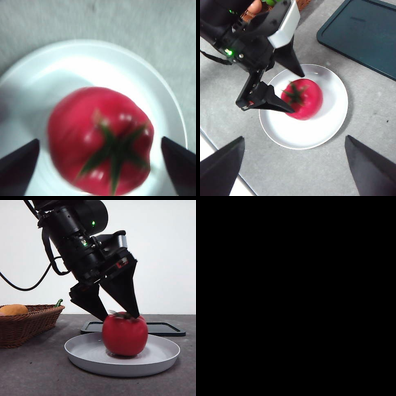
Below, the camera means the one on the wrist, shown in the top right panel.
Less than 20 cm from the camera: is that where the tray at (373, 36) is?
[a] Yes
[b] No
Answer: [b]
Give an estimate of the distance between the plate at (324, 127) and the tomato at (302, 99).
[a] 7.3 cm
[b] 33.7 cm
[c] 15.7 cm
Answer: [a]
Estimate the camera's range to the spot at (241, 86).
[a] 45.7 cm
[b] 92.2 cm
Answer: [a]
Depth to the tomato at (302, 99), please.
[a] 19.3 cm
[b] 33.1 cm
Answer: [b]
Check whether the plate at (324, 127) lies at a greater depth than the spot at (219, 34).
[a] Yes
[b] No
Answer: [a]
